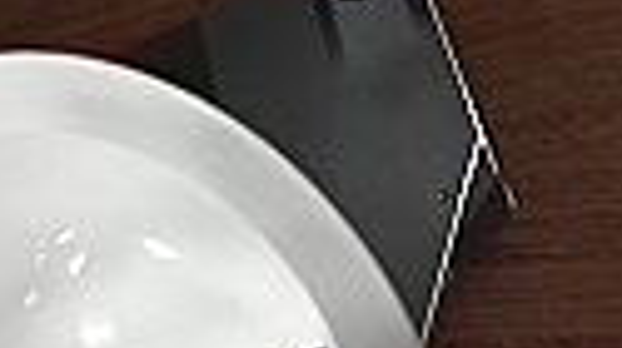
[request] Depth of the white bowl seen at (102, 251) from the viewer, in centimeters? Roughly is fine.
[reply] ~16 cm.
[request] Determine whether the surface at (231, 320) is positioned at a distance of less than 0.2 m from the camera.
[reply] Yes.
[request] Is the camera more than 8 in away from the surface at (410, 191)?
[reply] Yes.
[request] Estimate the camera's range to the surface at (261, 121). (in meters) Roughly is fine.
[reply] ~0.44 m.
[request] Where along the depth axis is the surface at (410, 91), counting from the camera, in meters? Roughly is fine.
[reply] ~0.41 m.
